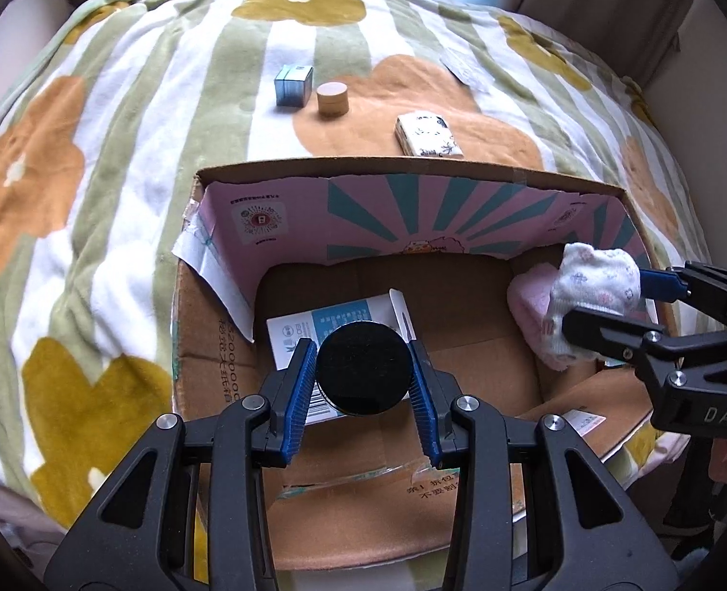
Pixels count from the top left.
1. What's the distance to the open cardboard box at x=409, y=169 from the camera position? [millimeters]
Approx. 146 millimeters.
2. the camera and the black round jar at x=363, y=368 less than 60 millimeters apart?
No.
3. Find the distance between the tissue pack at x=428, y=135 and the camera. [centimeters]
Approx. 25.1 centimeters.
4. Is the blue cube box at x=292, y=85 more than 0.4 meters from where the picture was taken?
No.
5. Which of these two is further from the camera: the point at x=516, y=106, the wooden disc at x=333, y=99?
The point at x=516, y=106.
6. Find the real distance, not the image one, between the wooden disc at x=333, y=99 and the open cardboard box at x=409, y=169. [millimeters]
Approx. 196 millimeters.
